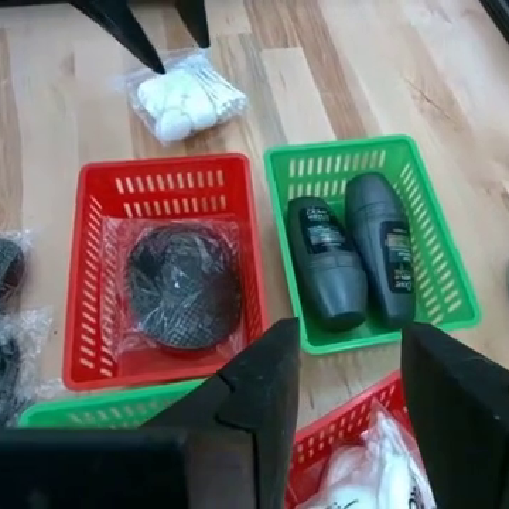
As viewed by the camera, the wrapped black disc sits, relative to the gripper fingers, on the left.
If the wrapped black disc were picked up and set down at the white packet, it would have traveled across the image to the right.
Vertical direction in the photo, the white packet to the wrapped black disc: up.
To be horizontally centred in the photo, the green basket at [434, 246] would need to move left.
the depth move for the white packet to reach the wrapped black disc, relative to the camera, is farther
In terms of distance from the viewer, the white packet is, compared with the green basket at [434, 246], closer.
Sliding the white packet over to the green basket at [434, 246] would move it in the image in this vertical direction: up.
